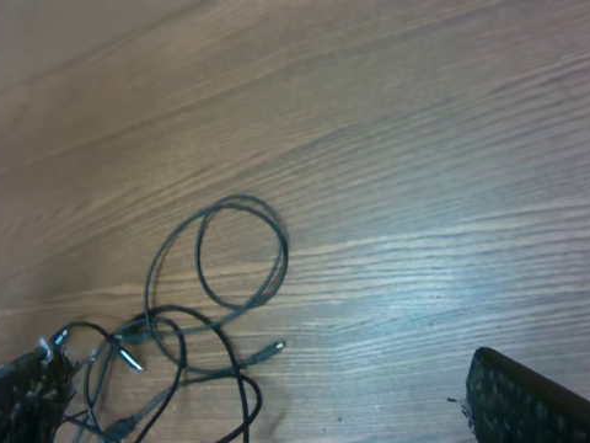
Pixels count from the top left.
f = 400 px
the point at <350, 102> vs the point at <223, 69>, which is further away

The point at <223, 69>.

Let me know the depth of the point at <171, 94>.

Approximately 20.3 inches.

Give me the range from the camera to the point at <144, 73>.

Approximately 21.5 inches.

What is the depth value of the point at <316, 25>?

Approximately 18.4 inches.

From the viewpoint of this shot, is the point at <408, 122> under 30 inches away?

Yes.

